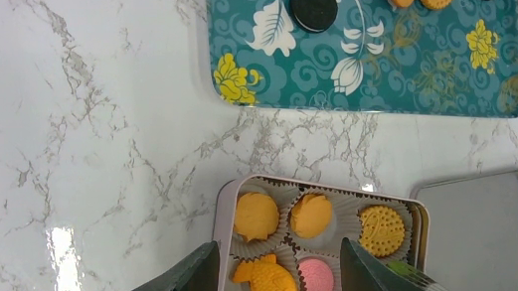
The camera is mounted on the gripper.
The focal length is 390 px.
Input: If the lid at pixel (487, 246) were dragged vertically to the bottom of the photo, would the bottom-left quarter contain it?
(A) yes
(B) no
Output: B
Input: If a printed copy of the photo were rotated by 180 degrees once, where would the lid be, left or right?
(A) left
(B) right
Output: A
